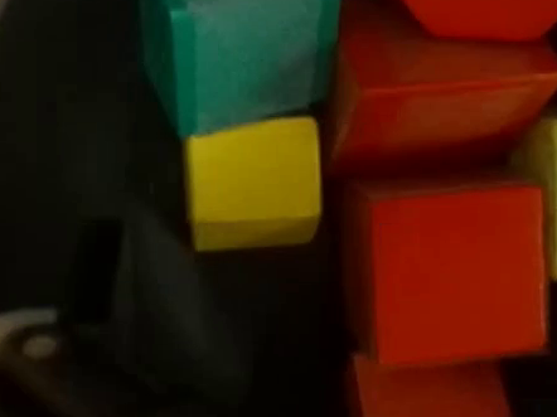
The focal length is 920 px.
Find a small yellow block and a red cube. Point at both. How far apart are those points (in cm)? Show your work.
Small yellow block: at (255, 185), depth ≈ 19.1 cm
Red cube: at (451, 274), depth ≈ 18.1 cm
Difference in the image plane ≈ 4.2 cm
Depth difference = 19.1 - 18.1 = 1.0 cm
Distance = √(difference in the image plane² + depth difference²) = √(4.2² + 1.0²) = 4.3 cm
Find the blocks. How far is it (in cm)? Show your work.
Position in the image: (439, 110)
Edge pixels: (335, 77), (544, 107)
Apparent span = √((544 - 335)² + (107 - 77)²) = 211 px
Physical span ≈ 4.2 cm
Depth = focal length · physical span / apparent span = 920 · 4.2 / 211 = 18.3 cm
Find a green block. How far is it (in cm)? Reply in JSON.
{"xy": [243, 27], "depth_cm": 17.1}
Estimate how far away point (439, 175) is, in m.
0.19
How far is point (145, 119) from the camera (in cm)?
20.3
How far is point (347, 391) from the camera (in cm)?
20.4
